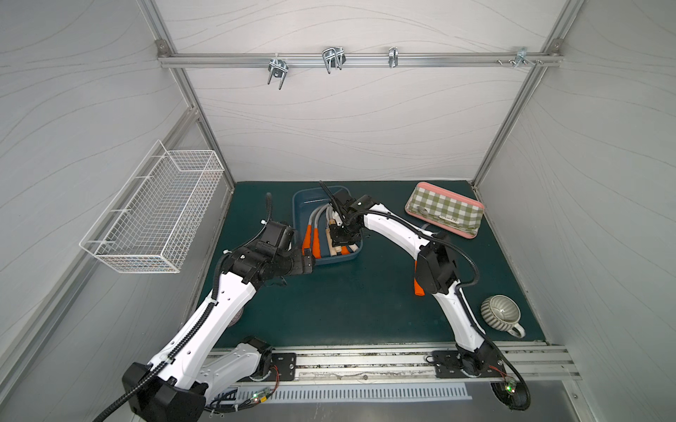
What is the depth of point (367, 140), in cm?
111.4
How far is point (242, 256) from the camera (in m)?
0.510
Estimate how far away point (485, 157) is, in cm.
115.9
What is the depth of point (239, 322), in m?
0.796
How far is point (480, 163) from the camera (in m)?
1.194
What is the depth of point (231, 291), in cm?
46.5
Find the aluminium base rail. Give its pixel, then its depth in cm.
(447, 363), 74.9 cm
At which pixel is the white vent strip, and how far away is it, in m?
(307, 394), 0.711 m
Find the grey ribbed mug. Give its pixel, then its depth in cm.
(501, 312), 84.9 cm
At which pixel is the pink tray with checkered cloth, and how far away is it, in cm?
(446, 209), 113.5 cm
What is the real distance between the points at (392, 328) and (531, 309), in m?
0.518
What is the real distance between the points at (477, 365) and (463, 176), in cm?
85.2
